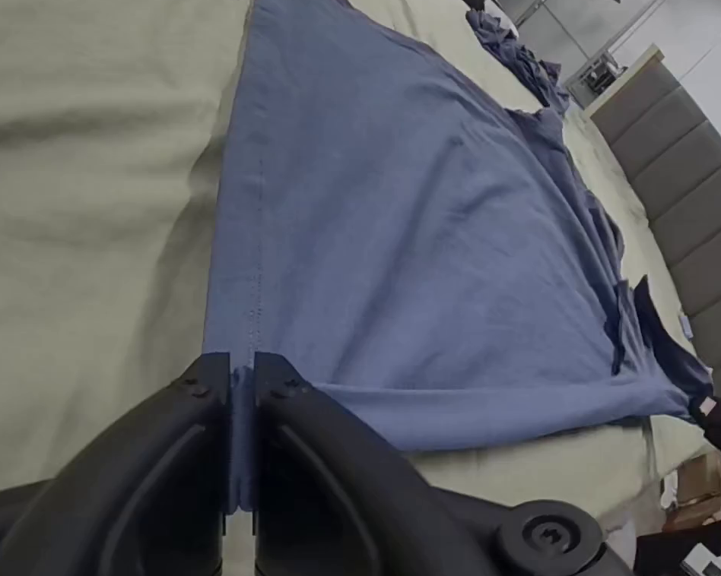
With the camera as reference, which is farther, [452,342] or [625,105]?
[625,105]

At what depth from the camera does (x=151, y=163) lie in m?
0.178

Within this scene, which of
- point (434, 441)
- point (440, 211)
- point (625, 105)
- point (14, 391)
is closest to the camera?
point (14, 391)

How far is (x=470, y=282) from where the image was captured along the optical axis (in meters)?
0.282

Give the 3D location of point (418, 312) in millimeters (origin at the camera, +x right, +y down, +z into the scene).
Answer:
(32, 14, 241)

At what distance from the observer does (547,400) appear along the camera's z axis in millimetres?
278

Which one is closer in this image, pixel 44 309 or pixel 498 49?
pixel 44 309

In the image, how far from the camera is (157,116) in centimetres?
18.9

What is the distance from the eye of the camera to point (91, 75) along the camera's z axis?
169mm

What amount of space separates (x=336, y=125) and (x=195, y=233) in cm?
13.2

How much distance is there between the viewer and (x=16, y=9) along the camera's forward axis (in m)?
0.145

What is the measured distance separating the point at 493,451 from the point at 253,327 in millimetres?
170

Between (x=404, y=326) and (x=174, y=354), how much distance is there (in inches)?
4.66

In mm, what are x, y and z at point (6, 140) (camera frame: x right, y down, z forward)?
(-146, -55, 130)

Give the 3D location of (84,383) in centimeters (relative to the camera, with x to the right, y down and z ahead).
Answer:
(-9.2, 3.9, 12.9)

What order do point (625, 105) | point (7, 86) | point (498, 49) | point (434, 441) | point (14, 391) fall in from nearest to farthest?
point (14, 391) < point (7, 86) < point (434, 441) < point (498, 49) < point (625, 105)

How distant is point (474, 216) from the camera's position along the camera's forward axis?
0.319 m

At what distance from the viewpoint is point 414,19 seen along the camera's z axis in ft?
1.898

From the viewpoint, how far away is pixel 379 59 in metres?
0.352

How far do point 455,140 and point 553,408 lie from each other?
227 millimetres

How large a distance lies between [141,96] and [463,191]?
0.239m

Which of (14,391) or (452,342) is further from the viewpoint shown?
(452,342)

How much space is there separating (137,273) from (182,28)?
7.19 inches
